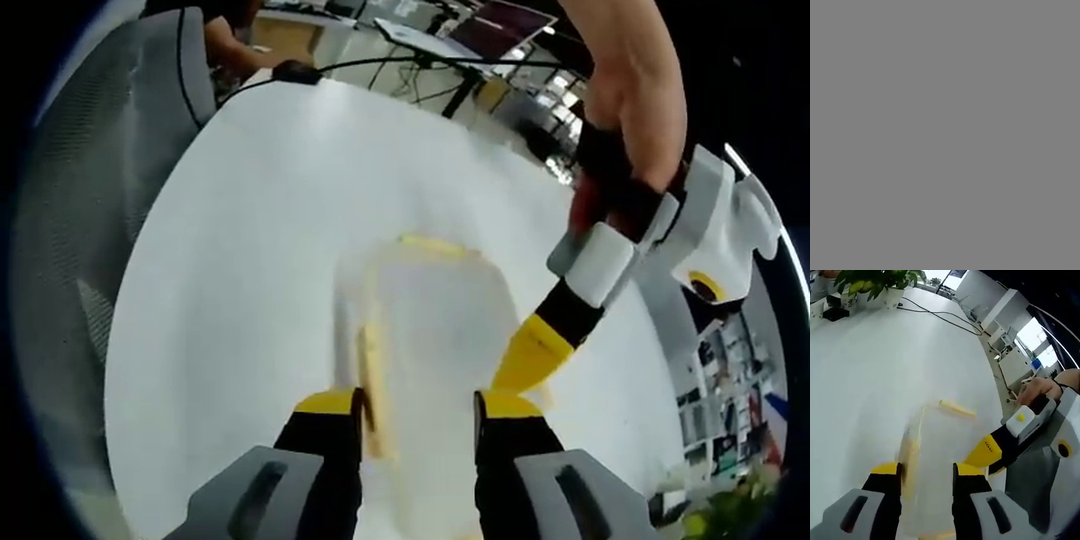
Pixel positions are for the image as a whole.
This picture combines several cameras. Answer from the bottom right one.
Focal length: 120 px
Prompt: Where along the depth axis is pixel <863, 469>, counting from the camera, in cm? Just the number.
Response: 12.5

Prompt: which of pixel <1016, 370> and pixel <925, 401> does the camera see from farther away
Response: pixel <1016, 370>

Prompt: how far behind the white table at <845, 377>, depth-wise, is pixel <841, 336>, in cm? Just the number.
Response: 2.6

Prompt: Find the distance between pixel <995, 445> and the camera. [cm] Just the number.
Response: 10.8

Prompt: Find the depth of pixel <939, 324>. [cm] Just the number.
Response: 44.1

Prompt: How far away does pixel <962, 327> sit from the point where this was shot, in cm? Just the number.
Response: 55.9

